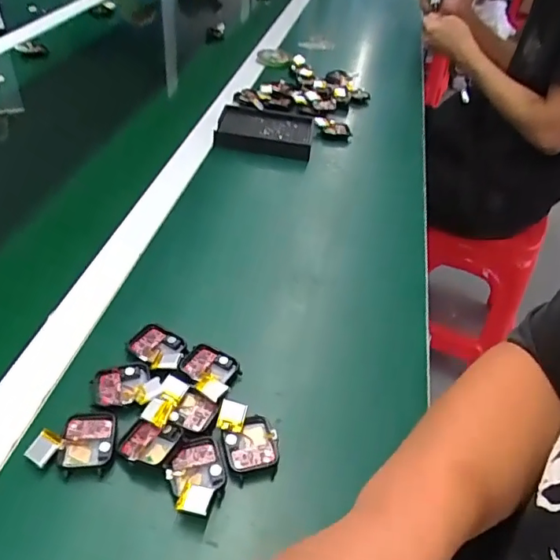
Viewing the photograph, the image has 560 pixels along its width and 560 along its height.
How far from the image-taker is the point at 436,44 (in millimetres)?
1064

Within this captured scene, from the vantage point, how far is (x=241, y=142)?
2.308 ft

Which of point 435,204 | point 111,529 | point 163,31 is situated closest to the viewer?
point 111,529

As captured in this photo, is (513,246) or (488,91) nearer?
(488,91)

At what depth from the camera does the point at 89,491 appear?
1.128 feet

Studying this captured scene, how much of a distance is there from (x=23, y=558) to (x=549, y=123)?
38.66 inches

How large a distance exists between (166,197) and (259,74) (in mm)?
310

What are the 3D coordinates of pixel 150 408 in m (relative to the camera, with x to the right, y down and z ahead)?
(-0.097, 0.096, 0.380)

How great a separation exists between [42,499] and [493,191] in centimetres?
90.2

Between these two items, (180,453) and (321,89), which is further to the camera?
(321,89)

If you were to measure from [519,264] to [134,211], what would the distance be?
85.6cm

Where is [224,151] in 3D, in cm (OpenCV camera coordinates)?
(-7.6, -17.6, 69.4)

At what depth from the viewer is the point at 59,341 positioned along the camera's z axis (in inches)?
42.01

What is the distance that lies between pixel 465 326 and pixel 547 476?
4.654 ft

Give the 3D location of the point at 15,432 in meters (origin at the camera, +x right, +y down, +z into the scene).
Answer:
(-0.551, 0.319, 1.059)

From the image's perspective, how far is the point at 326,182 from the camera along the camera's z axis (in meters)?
0.718

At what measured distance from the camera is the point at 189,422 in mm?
382

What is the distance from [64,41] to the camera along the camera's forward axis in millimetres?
1294

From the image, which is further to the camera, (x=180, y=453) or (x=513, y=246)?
(x=513, y=246)

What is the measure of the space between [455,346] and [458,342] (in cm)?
1.3

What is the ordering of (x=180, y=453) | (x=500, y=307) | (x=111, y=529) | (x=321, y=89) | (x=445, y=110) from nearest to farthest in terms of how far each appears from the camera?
1. (x=111, y=529)
2. (x=180, y=453)
3. (x=321, y=89)
4. (x=445, y=110)
5. (x=500, y=307)

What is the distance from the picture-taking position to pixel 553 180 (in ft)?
3.305

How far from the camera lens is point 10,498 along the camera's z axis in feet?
1.093
